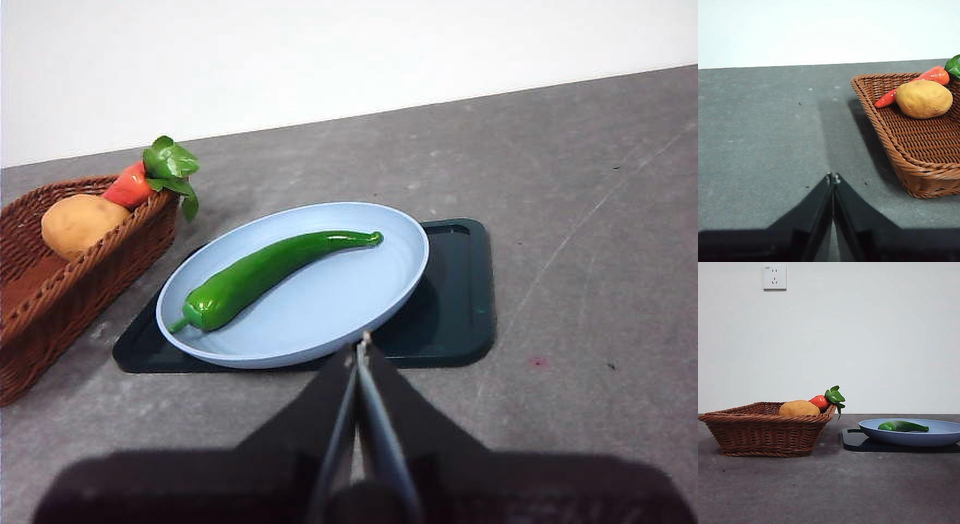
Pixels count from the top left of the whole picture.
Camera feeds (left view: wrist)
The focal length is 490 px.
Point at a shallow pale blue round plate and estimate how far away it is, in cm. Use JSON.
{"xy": [387, 257], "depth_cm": 39.2}
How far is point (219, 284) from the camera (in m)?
0.350
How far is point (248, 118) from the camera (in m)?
0.763
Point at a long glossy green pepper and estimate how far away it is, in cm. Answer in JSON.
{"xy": [272, 271], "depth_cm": 37.8}
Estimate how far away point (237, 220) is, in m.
0.519
